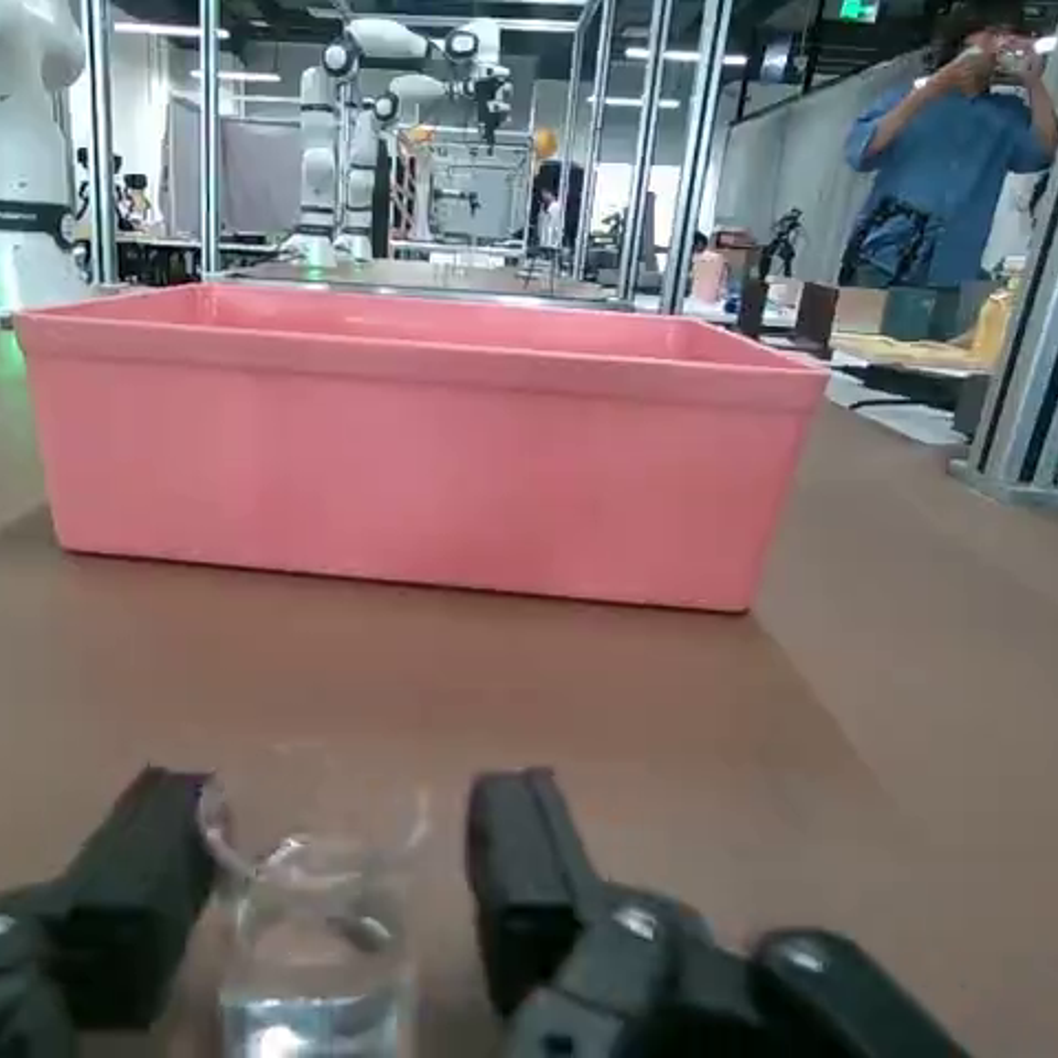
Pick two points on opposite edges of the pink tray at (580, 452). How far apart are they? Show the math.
True size ≈ 30.0 cm
Opposite edges: (33, 403), (792, 472)
Size in pixels = sqrt((792 - 33)^2 + (472 - 403)^2) = 762 px
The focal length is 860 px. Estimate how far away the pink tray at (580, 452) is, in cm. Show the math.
Distance from the camera = focal length * true size / size in pixels = 860 * 30.0 / 762 = 33.9 cm
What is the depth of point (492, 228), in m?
5.257
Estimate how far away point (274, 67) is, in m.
4.991
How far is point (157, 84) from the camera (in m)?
5.486
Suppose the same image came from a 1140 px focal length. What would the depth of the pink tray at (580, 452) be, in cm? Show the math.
Distance from the camera = focal length * true size / size in pixels = 1140 * 30.0 / 762 = 44.9 cm
